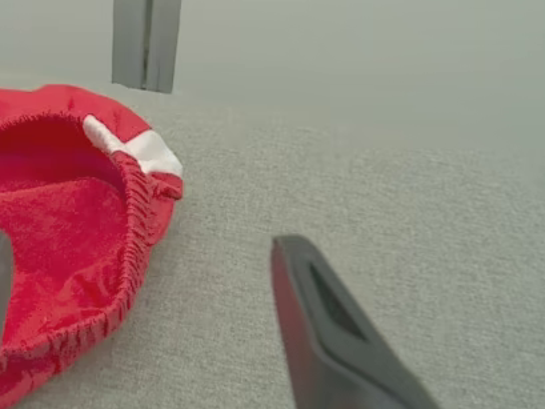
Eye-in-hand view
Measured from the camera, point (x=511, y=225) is 37 centimeters away.
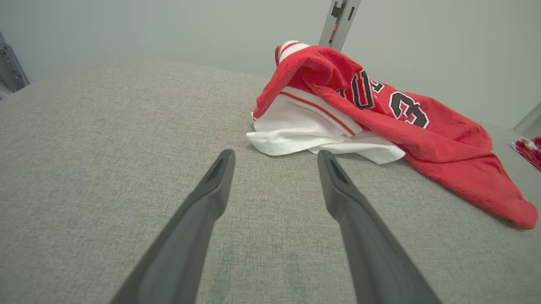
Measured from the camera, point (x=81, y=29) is 57 centimeters away.
